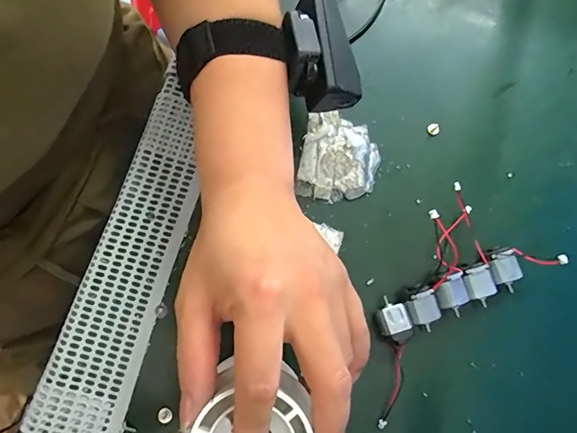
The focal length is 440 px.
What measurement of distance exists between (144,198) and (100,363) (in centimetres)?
10.6

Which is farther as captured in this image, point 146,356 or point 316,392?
point 146,356

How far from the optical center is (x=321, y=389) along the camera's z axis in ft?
0.614

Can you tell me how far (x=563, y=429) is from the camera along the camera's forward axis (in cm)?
28.4

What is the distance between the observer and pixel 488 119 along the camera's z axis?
32.5 centimetres

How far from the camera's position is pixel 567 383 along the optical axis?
29.1 centimetres

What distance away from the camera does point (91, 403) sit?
0.261 meters

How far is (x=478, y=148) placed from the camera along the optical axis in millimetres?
321

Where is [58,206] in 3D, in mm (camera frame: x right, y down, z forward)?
(-154, -7, 288)

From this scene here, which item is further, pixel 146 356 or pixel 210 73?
pixel 146 356

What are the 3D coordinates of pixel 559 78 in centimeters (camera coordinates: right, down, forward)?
(20.4, -10.5, 34.1)

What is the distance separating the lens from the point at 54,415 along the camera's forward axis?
0.840ft

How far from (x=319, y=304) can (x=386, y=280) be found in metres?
0.110

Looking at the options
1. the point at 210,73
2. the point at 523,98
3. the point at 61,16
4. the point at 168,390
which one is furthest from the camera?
the point at 523,98

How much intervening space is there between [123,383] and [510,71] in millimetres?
352

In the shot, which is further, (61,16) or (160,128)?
(160,128)

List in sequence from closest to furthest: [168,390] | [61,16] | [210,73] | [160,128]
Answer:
[61,16], [210,73], [168,390], [160,128]

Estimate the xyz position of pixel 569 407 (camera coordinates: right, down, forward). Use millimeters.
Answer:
(176, 120, 287)

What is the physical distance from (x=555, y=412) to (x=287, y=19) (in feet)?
0.959

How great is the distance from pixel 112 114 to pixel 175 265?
0.381 ft

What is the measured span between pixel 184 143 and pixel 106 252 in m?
0.089

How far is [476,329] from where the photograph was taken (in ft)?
0.950

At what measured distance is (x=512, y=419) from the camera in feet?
0.933
